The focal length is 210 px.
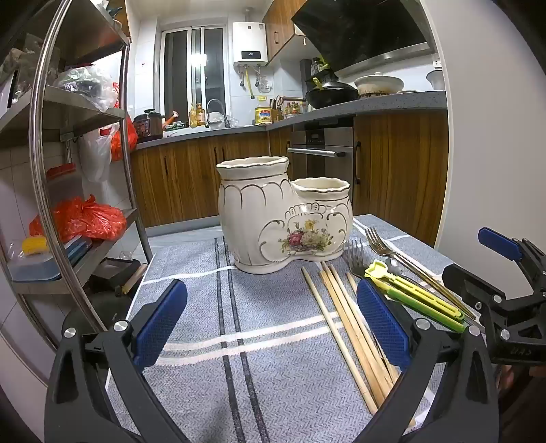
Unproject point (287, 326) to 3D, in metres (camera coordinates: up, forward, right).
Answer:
(-0.093, 0.176, 0.015)

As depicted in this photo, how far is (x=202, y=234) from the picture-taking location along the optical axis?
161.5 centimetres

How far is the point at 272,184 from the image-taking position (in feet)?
0.72

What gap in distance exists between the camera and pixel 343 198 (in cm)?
24.4

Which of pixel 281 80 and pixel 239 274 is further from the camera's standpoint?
pixel 281 80

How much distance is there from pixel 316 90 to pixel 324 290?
1180 mm

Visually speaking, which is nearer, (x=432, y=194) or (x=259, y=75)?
(x=432, y=194)

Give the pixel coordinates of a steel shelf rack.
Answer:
(68, 136)

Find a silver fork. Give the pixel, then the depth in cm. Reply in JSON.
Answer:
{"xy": [357, 262], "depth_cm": 25.9}

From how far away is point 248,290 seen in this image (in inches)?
8.96

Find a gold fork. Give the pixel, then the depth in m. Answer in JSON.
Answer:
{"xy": [396, 252], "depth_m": 0.268}

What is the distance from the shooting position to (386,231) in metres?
0.33

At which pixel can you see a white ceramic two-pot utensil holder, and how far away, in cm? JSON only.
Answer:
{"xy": [283, 218], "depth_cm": 22.8}

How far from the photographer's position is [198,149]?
1.48m

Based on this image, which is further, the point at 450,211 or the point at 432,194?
the point at 432,194

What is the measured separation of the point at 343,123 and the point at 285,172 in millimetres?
636

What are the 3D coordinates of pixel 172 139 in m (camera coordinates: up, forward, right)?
(0.647, 1.388, -0.747)

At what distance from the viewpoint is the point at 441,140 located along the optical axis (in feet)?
1.10

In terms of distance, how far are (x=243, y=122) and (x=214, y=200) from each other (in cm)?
94.1

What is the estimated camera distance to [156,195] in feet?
4.92

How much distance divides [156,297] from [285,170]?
0.21m
